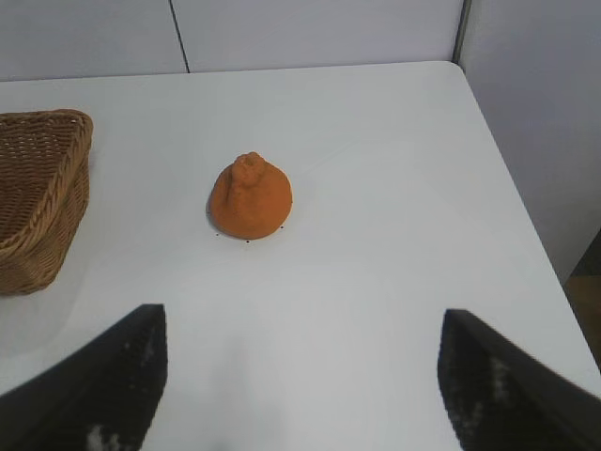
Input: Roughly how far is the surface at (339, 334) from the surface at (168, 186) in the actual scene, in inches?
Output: Around 10.2 inches
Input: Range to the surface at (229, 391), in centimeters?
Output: Around 36.6 centimeters
